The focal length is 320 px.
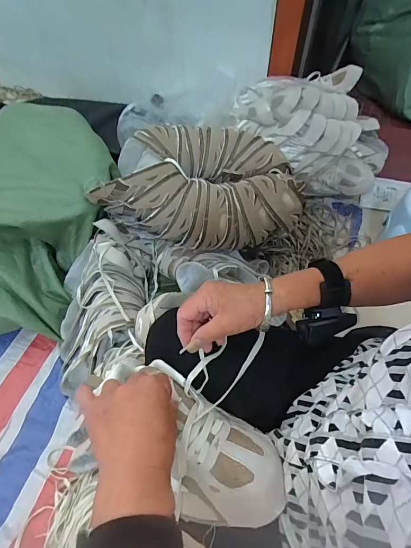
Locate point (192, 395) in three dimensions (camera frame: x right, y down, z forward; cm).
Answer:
(-1.6, 14.7, 39.2)

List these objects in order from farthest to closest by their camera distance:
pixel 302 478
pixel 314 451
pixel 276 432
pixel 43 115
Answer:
pixel 43 115, pixel 276 432, pixel 302 478, pixel 314 451

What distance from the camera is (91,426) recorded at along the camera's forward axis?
27.4cm

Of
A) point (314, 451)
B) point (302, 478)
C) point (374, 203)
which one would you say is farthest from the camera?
point (374, 203)

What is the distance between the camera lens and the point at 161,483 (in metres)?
0.242

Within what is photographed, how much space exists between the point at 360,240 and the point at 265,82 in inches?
22.07

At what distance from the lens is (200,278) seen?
794mm

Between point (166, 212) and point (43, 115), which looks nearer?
point (166, 212)

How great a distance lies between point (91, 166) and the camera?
843mm

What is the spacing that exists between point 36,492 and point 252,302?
67.1 centimetres

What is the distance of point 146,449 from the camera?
0.257m

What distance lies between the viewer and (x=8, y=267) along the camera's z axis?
0.764m

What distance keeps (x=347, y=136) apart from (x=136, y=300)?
725mm

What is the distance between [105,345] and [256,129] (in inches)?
27.98

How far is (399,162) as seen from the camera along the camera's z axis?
1416 millimetres

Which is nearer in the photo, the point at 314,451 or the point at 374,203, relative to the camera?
the point at 314,451

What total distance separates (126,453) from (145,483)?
2.8cm

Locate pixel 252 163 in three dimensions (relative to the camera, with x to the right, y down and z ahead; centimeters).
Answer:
(11.1, -26.2, 76.6)

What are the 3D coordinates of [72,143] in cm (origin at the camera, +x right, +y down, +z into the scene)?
(-35.0, -34.4, 85.3)

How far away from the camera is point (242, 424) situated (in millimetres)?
407

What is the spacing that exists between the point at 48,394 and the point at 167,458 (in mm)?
640

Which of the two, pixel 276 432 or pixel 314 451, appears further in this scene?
pixel 276 432

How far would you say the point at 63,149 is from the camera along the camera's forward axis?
84.6 cm
